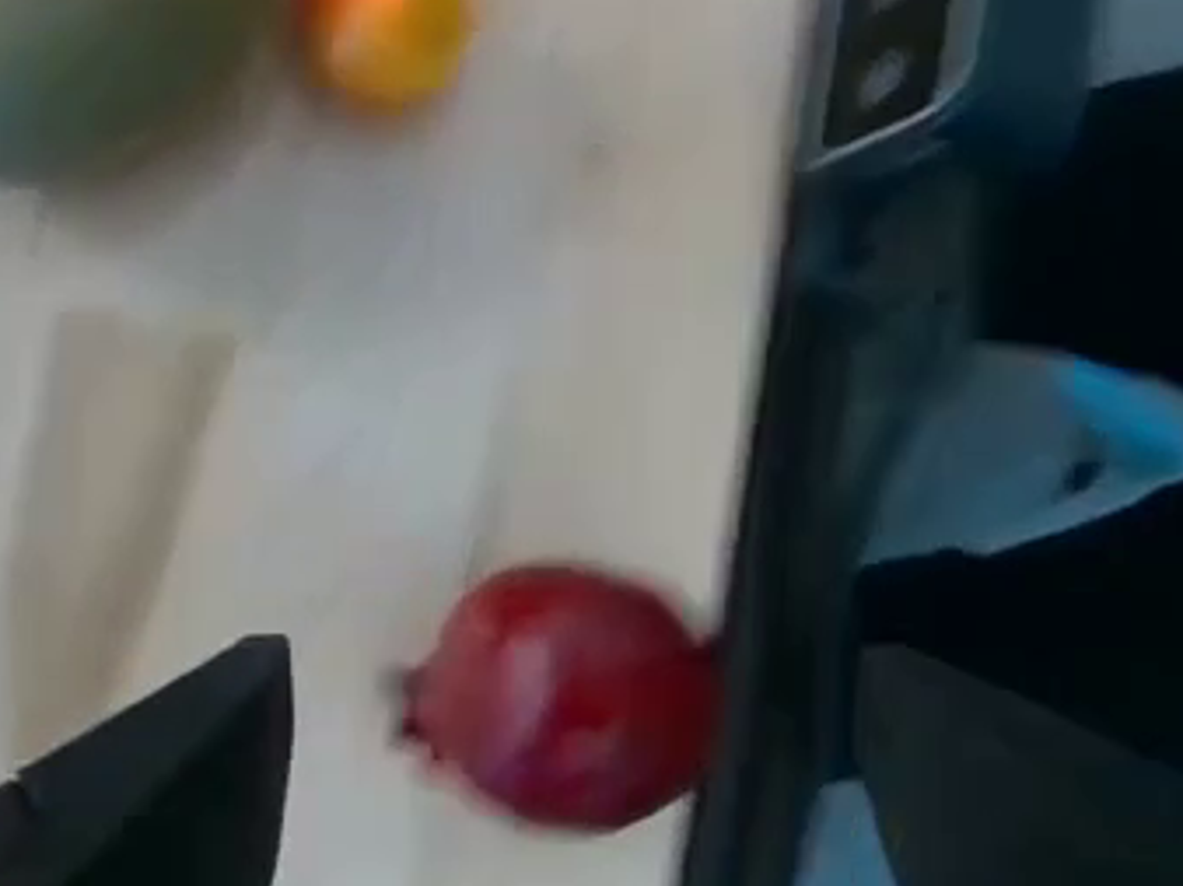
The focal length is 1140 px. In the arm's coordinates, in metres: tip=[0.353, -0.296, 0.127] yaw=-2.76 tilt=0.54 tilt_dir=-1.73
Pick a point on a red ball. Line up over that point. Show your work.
Red ball: at (561, 698)
Spot straight below the gripper: (354, 664)
Offset right in the image ≈ 0.025 m
Offset up in the image ≈ -0.003 m
Image right, in the arm's axes = (cos(yaw), sin(yaw)) = (cos(-2.76), sin(-2.76)) = (-0.928, -0.372)
Image up, in the arm's axes = (-sin(yaw), cos(yaw)) = (0.372, -0.928)
Move = offset right × image right + offset up × image up = 0.025 × (-0.928, -0.372) + (-0.003) × (0.372, -0.928) = (-0.024, -0.007) m
Target = tip + move = (0.353, -0.296) + (-0.024, -0.007) = (0.329, -0.303) m
Distance to move = √((-0.024)² + (-0.007)²) = 0.025 m
Already lined up (within 0.02 m)? 0.025 ≥ 0.02, so no
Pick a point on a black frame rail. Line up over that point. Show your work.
Black frame rail: at (782, 565)
Spot straight below the gripper: (354, 664)
Offset right in the image ≈ 0.087 m
Offset up in the image ≈ 0.019 m
Image right, in the arm's axes = (cos(yaw), sin(yaw)) = (cos(-2.76), sin(-2.76)) = (-0.928, -0.372)
Image up, in the arm's axes = (-sin(yaw), cos(yaw)) = (0.372, -0.928)
Move = offset right × image right + offset up × image up = 0.087 × (-0.928, -0.372) + 0.019 × (0.372, -0.928) = (-0.074, -0.050) m
Target = tip + move = (0.353, -0.296) + (-0.074, -0.050) = (0.279, -0.346) m
Distance to move = √((-0.074)² + (-0.050)²) = 0.089 m
Already lined up (within 0.02 m)? 0.089 ≥ 0.02, so no
